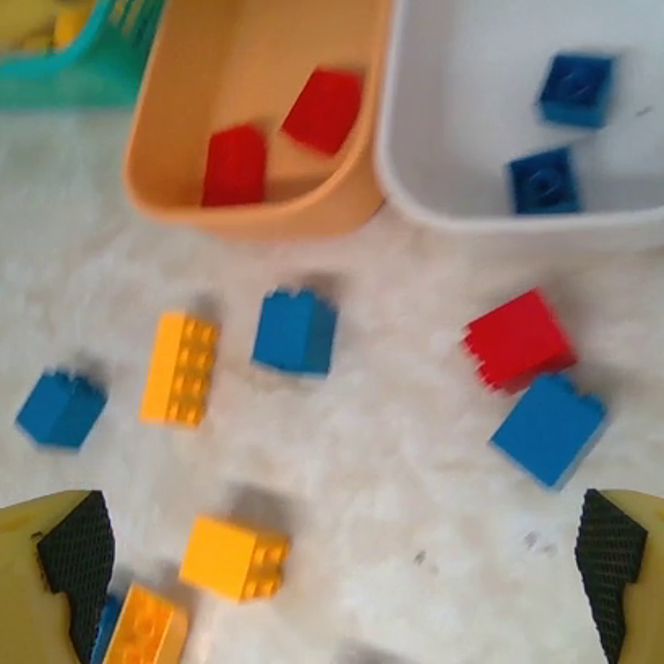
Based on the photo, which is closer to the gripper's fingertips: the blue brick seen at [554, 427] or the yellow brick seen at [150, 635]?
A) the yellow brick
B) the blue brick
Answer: B
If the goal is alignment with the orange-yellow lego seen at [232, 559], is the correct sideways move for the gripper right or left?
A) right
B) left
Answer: B
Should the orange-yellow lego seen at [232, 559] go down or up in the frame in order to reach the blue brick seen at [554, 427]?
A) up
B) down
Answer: A
